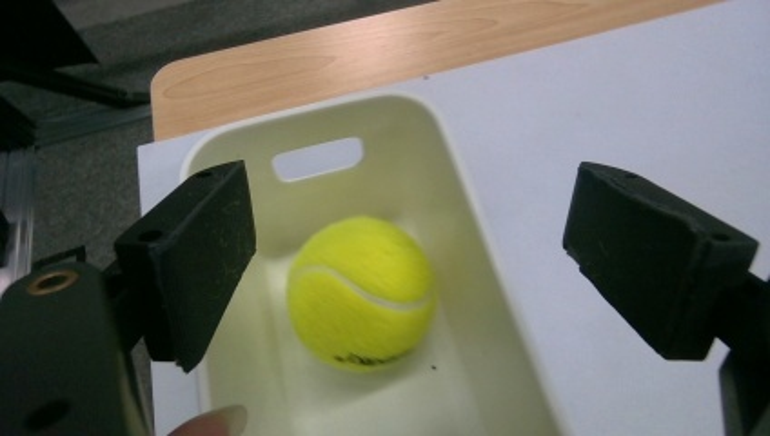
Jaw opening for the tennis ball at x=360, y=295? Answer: 0.066 metres.
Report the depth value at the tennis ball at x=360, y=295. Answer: 0.164 metres.
